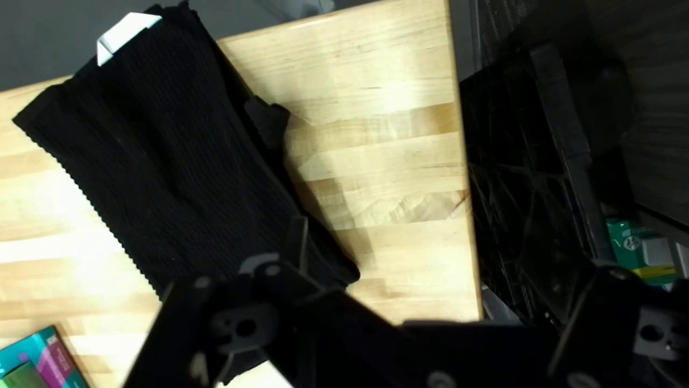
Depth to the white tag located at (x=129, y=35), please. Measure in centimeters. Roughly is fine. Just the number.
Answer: 39
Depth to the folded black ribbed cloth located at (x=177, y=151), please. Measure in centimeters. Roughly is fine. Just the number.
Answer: 40
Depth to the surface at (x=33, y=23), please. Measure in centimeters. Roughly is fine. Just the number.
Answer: 151
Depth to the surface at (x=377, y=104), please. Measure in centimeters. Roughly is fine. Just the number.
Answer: 36
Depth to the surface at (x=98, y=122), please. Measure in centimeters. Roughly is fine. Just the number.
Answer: 40
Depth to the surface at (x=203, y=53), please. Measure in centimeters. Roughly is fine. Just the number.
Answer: 37
